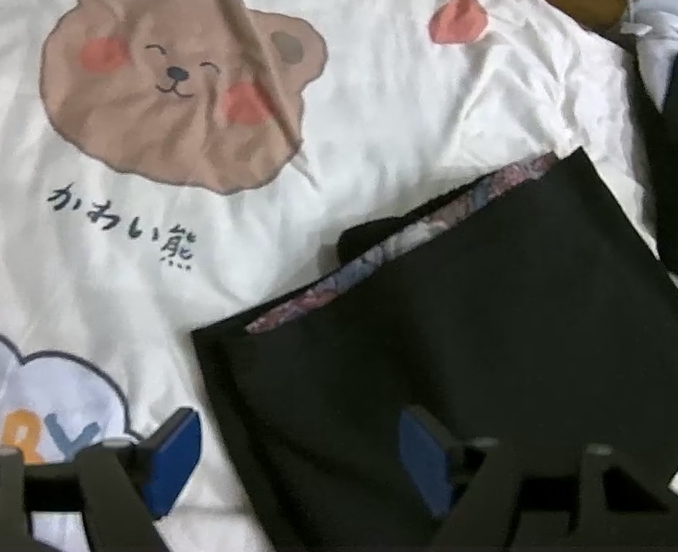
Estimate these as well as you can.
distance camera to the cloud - 23.2 cm.
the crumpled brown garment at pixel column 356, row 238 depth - No crumpled brown garment in view.
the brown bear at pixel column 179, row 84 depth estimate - 31.3 cm.
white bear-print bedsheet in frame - Yes.
